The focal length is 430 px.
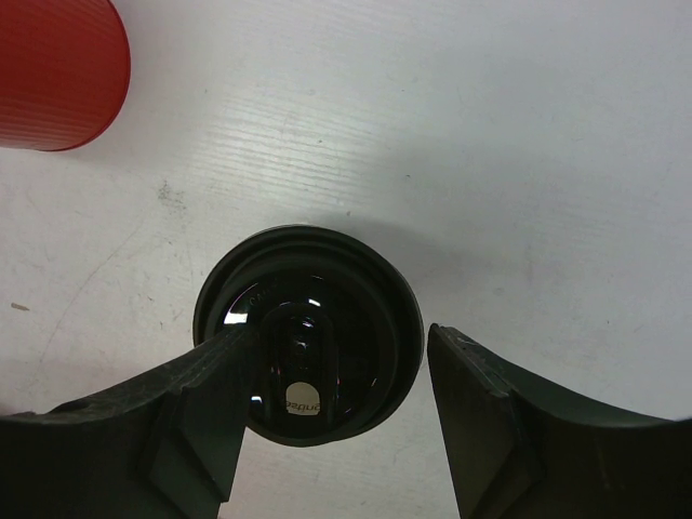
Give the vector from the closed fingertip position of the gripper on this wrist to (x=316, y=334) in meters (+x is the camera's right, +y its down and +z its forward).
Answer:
(-0.007, 0.009, 0.005)

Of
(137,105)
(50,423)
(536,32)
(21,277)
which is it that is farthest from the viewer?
(21,277)

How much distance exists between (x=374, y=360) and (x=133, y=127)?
0.202m

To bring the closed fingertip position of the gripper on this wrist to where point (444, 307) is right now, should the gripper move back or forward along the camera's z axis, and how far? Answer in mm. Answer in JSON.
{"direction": "forward", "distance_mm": 108}

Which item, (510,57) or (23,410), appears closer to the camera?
(510,57)

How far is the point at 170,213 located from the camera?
258 millimetres

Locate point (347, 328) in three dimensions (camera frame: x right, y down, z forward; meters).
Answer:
(0.001, 0.025, 0.153)

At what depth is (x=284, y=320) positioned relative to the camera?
6.09 inches

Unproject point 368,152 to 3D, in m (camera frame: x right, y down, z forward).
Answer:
(0.014, -0.060, 0.244)

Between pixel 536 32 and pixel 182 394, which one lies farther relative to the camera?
pixel 536 32

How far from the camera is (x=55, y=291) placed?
27.3cm

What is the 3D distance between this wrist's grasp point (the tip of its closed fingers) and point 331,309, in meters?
0.004

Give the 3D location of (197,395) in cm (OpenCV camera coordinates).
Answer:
(-3.1, 2.9, 9.0)

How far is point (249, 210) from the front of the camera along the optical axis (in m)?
0.255

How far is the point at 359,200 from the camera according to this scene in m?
0.249

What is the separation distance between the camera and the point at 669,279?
0.804ft

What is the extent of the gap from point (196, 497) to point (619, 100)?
267mm

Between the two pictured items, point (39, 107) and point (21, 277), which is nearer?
point (39, 107)

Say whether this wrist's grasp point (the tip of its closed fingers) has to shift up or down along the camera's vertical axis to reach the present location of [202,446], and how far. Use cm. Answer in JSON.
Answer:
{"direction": "down", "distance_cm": 2.3}

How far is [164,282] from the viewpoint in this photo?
0.266m

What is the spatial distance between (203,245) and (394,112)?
138 mm

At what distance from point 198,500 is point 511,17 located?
257mm

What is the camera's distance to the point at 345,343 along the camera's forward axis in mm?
154

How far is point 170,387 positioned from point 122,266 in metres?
0.212

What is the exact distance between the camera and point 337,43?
23.4 centimetres

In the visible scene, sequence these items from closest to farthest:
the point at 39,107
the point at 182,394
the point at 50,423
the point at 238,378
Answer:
the point at 50,423, the point at 182,394, the point at 238,378, the point at 39,107

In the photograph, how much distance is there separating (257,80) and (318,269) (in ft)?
0.472
